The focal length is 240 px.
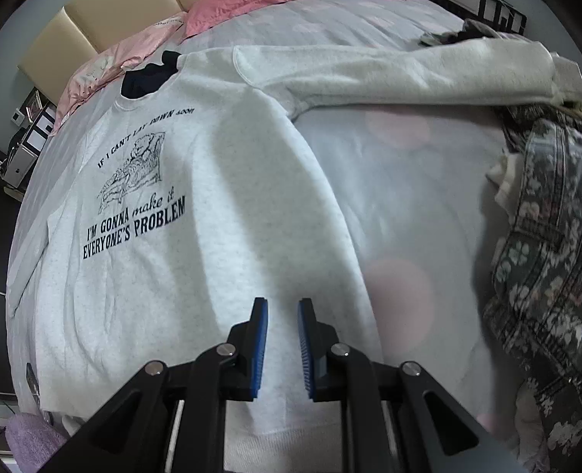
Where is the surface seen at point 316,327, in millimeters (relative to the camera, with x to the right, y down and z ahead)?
(11, 38, 93)

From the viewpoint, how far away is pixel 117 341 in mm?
184

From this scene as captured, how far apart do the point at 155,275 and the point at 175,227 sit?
0.170 ft

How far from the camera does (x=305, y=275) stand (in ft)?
0.528

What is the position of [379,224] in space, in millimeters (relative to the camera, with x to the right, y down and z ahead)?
(69, -10, 175)

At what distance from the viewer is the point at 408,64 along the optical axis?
170 mm

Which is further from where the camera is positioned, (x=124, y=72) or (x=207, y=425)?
(x=124, y=72)

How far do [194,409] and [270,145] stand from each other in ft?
0.636

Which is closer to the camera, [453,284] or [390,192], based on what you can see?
[453,284]

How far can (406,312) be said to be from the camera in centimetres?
14.9

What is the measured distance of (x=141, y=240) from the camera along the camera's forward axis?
0.219 meters

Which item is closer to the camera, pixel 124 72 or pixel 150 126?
pixel 150 126

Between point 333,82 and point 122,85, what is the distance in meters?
0.432

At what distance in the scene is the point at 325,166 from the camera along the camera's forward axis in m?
0.203

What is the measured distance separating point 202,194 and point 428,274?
20.2 centimetres

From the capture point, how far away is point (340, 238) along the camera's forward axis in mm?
152

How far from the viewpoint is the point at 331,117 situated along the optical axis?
0.730 feet

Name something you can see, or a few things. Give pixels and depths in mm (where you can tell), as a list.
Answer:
- headboard (105, 18)
- light grey sweatshirt (217, 197): 203 mm
